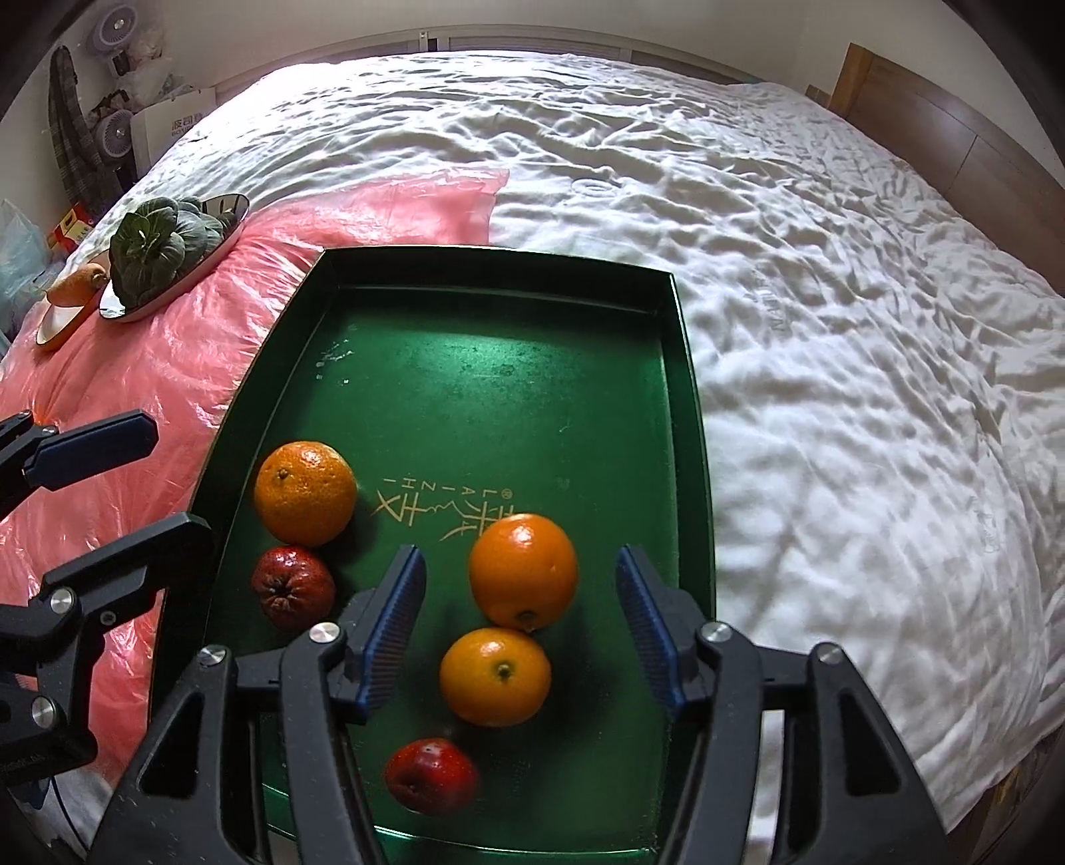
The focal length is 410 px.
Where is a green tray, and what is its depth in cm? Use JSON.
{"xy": [478, 386], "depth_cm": 20.7}
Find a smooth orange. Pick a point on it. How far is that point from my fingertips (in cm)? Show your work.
Where the fingertips would meet: pixel (523, 559), depth ≈ 12.9 cm
Smooth orange: pixel (523, 563), depth ≈ 12.9 cm
Ahead = object depth - fingertip depth = 12.9 - 12.9 = 0.0 cm
Right of the fingertips ≈ 0.0 cm
Down from the fingertips ≈ 0.1 cm
Straight-line distance = √(ahead² + right² + down²) = √(0.0² + 0.0² + 0.1²) = 0.1 cm
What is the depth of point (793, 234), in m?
0.301
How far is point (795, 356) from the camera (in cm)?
22.8
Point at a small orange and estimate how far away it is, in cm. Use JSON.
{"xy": [497, 671], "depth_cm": 11.1}
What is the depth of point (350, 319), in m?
0.230
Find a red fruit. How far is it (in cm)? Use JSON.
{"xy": [293, 587], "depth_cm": 12.5}
